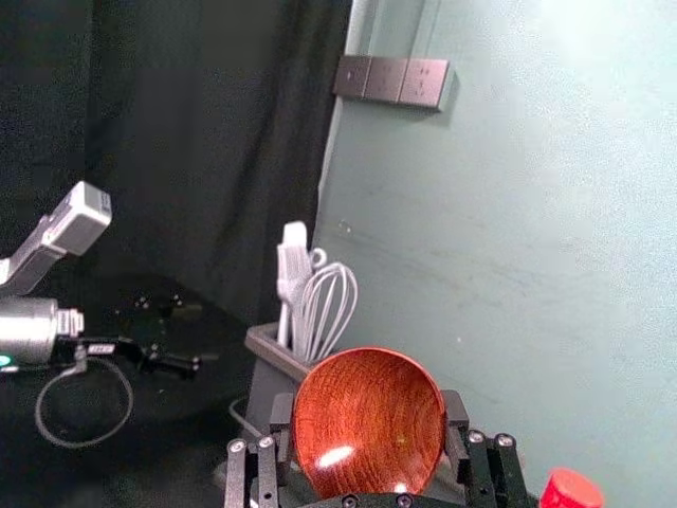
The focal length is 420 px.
- Does the spot at pixel <541, 318> appear deeper in the image than the spot at pixel <251, 347>? Write 1 for yes and 0 for no.
= 1
- Any idea how far the spot at pixel <107, 210> is from the spot at pixel <541, 318> in centimeters? No need to be exact.
= 71
- Please report the distance between the lens and the spot at pixel <342, 33>. I need it in centimeters. No need to be exact.
= 90
- I'm trying to figure out how much farther back the spot at pixel <250, 304> is than the spot at pixel <562, 319>. Any idea in centimeters? No need to be exact.
= 29
- Guess how far the spot at pixel <107, 210> is from the lens. I need it in centimeters. No need to be exact.
= 32
- In this picture, how far from the camera is the spot at pixel <341, 210> in centimeters? No need to be exact.
= 98
- Determine the distance from the spot at pixel <342, 33> to the spot at pixel <562, 319>. I need it in centimeters. No need to be exact.
= 73
